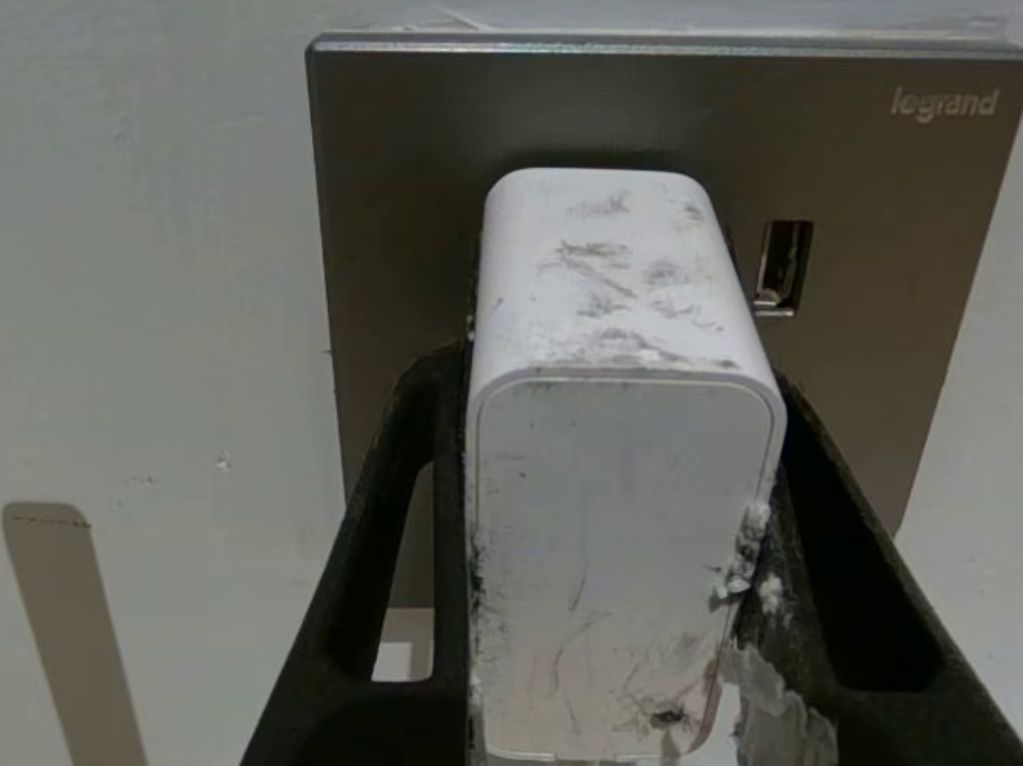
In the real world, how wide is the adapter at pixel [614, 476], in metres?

approx. 0.030 metres

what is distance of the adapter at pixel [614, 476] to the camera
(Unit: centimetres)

approx. 9.8 centimetres

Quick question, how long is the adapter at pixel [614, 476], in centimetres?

approx. 7.2 centimetres

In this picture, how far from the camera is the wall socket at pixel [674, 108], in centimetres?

approx. 12.5 centimetres

